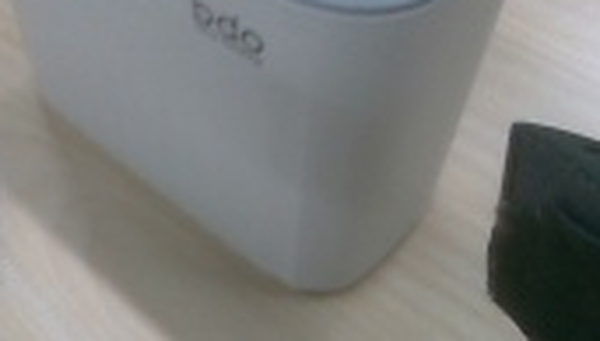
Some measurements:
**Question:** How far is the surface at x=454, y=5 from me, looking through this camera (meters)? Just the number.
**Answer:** 0.157

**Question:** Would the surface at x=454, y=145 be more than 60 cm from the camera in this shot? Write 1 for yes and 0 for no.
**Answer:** 0

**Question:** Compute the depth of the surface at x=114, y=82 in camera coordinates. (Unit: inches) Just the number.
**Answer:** 8.6

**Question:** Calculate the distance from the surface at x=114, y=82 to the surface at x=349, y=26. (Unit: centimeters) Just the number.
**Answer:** 9.6

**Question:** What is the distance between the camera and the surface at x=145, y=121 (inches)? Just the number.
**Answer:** 8.7

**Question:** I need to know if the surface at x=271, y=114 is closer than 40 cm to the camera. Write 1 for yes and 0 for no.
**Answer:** 1

